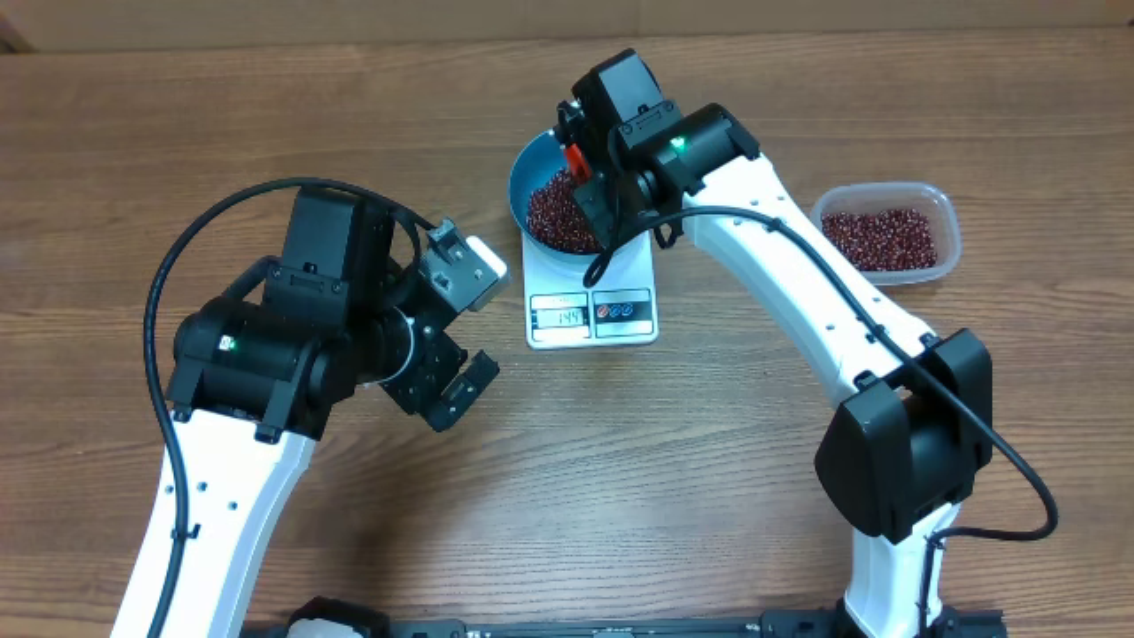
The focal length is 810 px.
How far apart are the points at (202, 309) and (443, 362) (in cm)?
18.9
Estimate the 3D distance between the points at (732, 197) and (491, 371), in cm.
21.3
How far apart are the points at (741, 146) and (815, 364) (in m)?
0.16
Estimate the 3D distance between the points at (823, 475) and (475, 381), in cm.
25.3
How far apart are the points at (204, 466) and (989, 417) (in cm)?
44.5
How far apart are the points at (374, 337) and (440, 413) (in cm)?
10.6
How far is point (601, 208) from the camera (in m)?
0.74
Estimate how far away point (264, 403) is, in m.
0.41
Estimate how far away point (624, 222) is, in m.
0.74
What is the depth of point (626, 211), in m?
0.71
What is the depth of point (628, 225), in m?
0.74
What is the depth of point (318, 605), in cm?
69.1
